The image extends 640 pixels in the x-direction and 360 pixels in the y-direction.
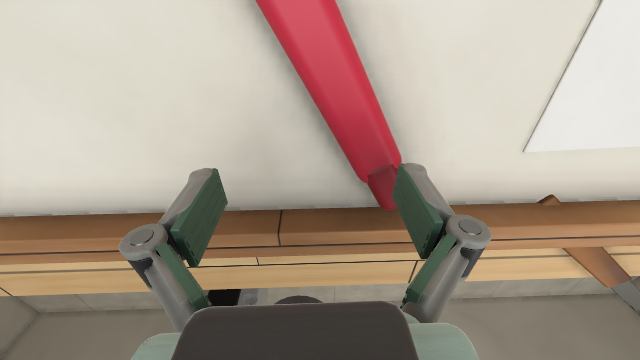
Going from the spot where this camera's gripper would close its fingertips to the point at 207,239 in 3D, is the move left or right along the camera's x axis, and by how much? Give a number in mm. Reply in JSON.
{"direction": "left", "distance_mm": 48}

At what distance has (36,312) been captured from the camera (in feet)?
5.832

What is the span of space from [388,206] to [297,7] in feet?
0.448

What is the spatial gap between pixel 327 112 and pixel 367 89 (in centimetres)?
2.5

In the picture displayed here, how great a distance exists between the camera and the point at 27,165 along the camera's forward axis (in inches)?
7.21

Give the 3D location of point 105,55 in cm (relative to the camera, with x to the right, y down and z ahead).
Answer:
(-12.6, -7.3, 14.1)

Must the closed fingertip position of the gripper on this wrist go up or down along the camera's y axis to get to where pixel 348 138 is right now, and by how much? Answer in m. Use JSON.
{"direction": "up", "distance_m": 0.027}

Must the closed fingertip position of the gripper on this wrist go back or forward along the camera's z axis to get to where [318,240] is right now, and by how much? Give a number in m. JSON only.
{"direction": "forward", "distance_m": 0.062}

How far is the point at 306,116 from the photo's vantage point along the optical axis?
0.167 metres

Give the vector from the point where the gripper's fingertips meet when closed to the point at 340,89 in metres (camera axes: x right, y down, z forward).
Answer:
(0.017, -0.051, -0.006)

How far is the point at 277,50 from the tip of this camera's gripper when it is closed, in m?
0.081

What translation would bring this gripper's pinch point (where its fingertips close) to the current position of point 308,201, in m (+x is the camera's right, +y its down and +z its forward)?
(-0.004, 0.017, 0.076)

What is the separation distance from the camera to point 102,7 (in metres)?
0.128

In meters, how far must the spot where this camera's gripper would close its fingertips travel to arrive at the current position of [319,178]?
0.062

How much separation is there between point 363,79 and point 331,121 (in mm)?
29

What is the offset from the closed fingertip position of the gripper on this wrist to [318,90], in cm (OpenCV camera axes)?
(0.5, -5.0, -0.5)

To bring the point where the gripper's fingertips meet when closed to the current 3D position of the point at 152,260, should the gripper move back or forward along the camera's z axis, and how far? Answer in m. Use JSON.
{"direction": "back", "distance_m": 0.049}

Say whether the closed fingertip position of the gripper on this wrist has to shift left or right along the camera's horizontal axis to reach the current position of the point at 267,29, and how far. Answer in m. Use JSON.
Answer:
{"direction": "left", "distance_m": 0.024}

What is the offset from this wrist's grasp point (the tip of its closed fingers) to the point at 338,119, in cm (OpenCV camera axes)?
(1.7, -3.7, 0.4)

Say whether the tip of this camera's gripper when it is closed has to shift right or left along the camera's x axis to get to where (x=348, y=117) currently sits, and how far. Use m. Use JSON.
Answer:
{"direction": "right", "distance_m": 0.022}
